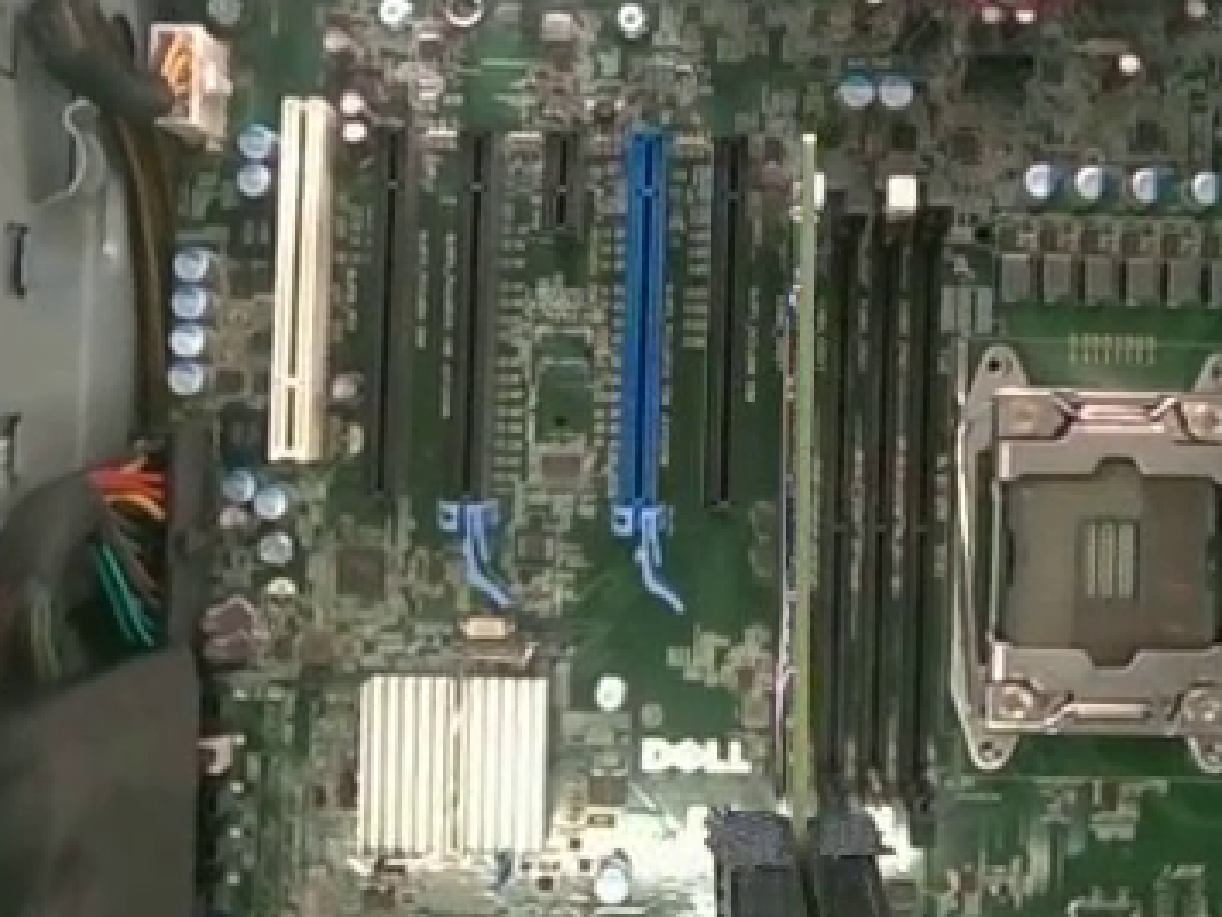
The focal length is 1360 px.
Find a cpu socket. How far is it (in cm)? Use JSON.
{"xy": [1110, 527], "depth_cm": 33.0}
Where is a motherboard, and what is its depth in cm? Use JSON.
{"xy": [825, 386], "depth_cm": 33.0}
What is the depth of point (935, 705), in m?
0.329
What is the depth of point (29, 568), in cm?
25.8
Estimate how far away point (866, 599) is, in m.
0.329
